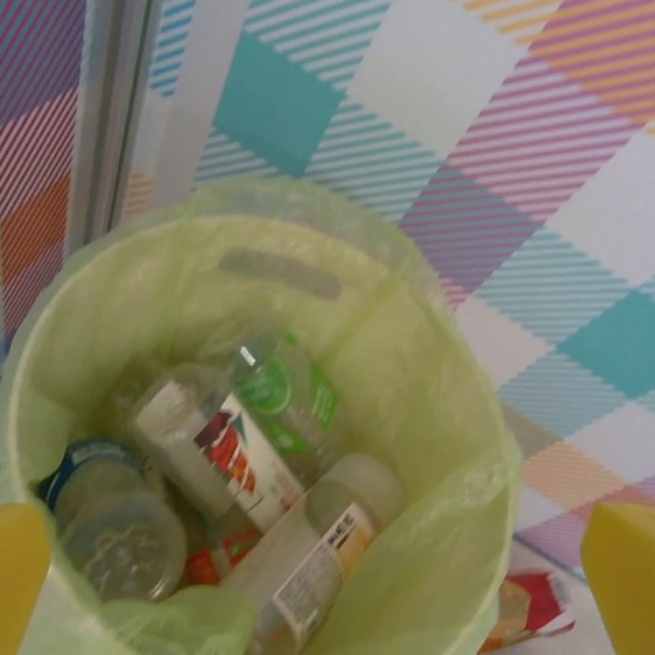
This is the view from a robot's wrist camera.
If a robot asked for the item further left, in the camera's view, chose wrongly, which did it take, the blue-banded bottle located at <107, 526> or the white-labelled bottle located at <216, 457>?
The white-labelled bottle
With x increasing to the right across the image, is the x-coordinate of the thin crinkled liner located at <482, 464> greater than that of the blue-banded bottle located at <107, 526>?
Yes
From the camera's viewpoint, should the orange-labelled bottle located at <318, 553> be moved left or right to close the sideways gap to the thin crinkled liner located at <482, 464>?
Right
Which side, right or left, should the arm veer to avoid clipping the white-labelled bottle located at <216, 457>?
Right
